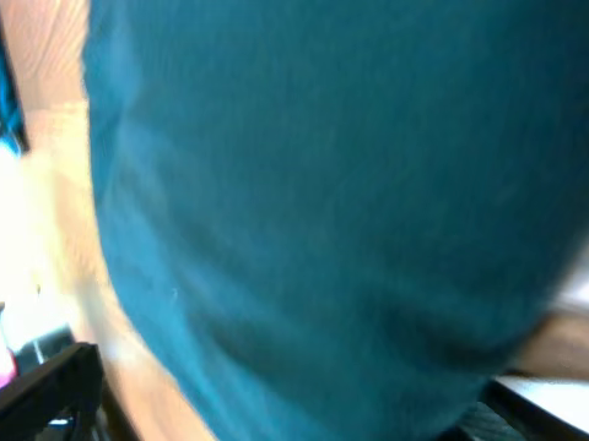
### Determine how far the end effector tips are from the dark garment at (366, 154). Use cm. Digits only.
5.5

